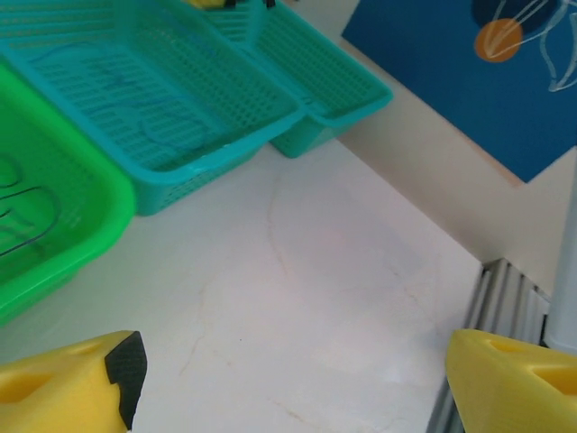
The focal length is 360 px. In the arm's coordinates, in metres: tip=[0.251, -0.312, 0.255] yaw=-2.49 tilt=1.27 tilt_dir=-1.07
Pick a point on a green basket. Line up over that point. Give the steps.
Green basket: at (67, 202)
Spot straight below the gripper: below the image
Offset right in the image ≈ -0.131 m
Offset up in the image ≈ 0.183 m
Image right, in the arm's axes = (cos(yaw), sin(yaw)) = (cos(-2.49), sin(-2.49)) = (-0.795, -0.606)
Image up, in the arm's axes = (-sin(yaw), cos(yaw)) = (0.606, -0.795)
Move = offset right × image right + offset up × image up = -0.131 × (-0.795, -0.606) + 0.183 × (0.606, -0.795) = (0.215, -0.066) m
Goal = tip + move = (0.251, -0.312) + (0.215, -0.066) = (0.466, -0.378) m
Distance to move = √(0.215² + (-0.066)²) = 0.225 m
Lined up to begin with (within 0.02 m)? 0.225 ≥ 0.02, so no
